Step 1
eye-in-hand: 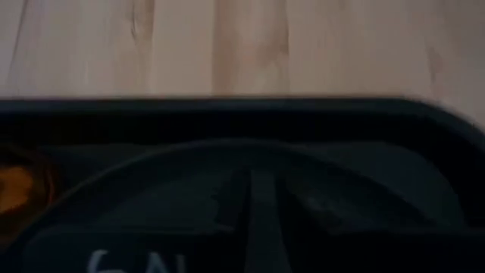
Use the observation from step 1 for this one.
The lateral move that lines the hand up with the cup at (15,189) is 135 mm left.
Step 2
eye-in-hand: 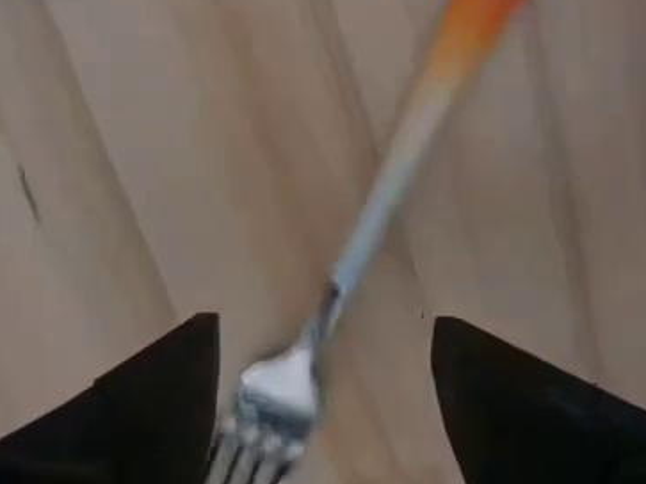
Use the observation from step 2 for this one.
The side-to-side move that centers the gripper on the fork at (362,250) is 6 mm right.
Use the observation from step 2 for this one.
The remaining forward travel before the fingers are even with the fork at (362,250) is 19 mm.
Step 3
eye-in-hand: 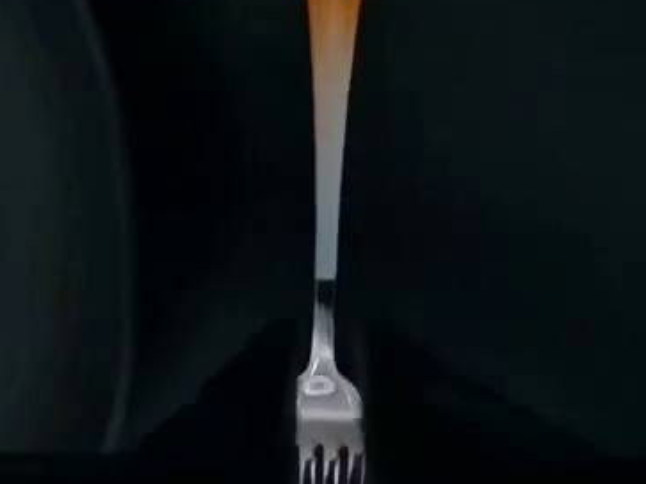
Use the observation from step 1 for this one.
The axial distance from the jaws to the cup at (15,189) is 18 mm.
